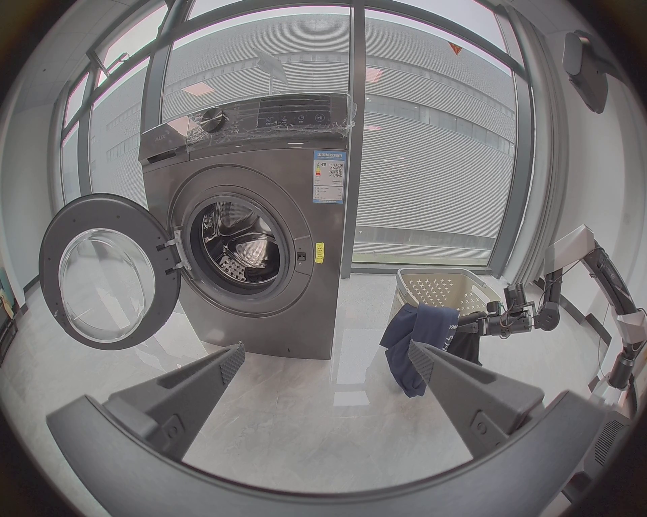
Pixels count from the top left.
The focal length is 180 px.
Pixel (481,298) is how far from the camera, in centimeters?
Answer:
54.4 centimeters
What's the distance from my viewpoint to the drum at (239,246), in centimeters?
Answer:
75.4 centimeters
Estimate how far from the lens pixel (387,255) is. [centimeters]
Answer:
129.8 centimeters
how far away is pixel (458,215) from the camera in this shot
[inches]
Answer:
44.9 inches
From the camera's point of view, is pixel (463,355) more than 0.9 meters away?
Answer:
No
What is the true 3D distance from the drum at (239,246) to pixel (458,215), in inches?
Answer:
59.6 inches
